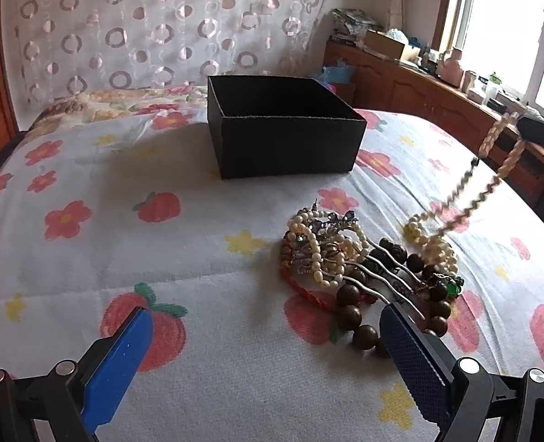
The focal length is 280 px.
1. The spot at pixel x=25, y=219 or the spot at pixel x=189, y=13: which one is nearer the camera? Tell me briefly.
The spot at pixel x=25, y=219, by the look of it.
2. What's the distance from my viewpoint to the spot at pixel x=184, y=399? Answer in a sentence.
The depth is 108 mm.
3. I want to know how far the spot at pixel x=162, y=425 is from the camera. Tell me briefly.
Approximately 96 mm.
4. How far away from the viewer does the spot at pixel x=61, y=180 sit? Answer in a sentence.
It's 213 mm away.
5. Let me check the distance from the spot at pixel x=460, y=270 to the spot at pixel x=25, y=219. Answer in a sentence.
It's about 363 mm.
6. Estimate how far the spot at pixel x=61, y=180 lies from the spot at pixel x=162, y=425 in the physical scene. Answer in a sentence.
That's roughly 232 mm.
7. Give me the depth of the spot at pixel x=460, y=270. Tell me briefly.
Close to 189 mm.
